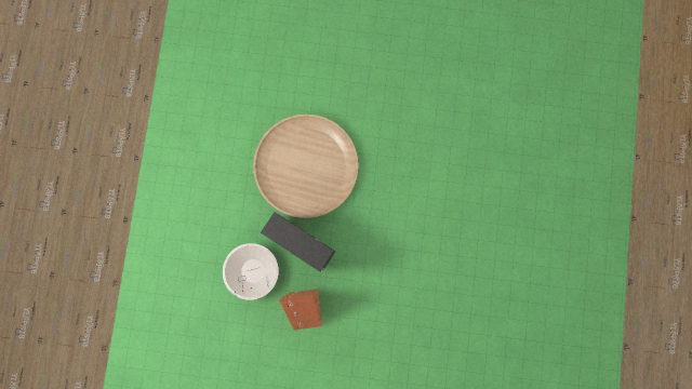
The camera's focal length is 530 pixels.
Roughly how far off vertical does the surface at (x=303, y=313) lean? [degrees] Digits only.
24
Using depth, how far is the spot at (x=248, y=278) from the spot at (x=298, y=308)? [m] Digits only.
0.156
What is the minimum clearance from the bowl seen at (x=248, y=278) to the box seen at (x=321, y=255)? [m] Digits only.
0.024
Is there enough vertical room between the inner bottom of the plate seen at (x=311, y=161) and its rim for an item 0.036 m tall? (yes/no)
No.
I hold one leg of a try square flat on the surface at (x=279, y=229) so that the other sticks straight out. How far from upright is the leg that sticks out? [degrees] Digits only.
0
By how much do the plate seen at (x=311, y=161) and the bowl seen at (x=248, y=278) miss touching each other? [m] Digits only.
0.072
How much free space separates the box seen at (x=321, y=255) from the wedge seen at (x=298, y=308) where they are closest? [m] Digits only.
0.038
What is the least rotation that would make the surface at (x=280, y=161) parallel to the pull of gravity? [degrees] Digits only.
90
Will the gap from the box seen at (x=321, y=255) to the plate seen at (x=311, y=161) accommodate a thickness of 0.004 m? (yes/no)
Yes.
